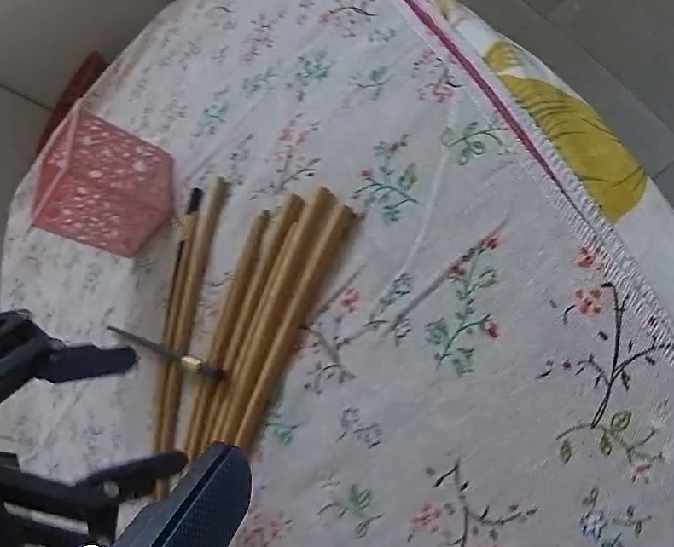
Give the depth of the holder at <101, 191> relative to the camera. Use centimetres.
35.2 centimeters.
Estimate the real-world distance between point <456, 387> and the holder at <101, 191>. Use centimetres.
29.1 centimeters.
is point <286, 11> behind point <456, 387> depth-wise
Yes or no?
Yes.
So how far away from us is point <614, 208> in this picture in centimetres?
16.3 centimeters.
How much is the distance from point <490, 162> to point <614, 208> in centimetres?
5.7 centimeters.
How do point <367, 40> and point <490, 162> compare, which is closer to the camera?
Point <490, 162>.
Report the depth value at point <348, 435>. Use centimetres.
21.7 centimeters.
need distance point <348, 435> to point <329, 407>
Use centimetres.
1.7 centimeters.
